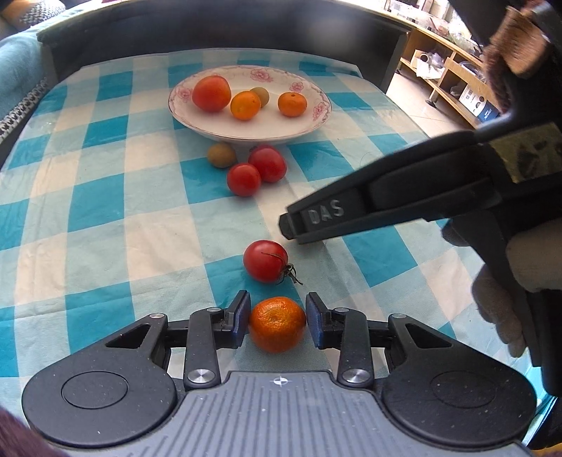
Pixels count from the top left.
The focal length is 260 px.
Operator: Does the mandarin at pixel <278, 323> or the stemmed tomato at pixel <266, 261> sit farther from the camera?
Robot: The stemmed tomato.
Operator: I'd like to know which is nearer the camera: the desk at pixel <105, 211> or the point at <70, 255>.
Robot: The point at <70, 255>.
Operator: Depth reading at the point at <205, 336>? (in cm)
Robot: Approximately 8.3 centimeters.
Operator: Distance of the stemmed tomato at pixel <266, 261> relative to the mandarin at pixel <278, 323>? (in cm)
Robot: Approximately 4.8 centimeters.
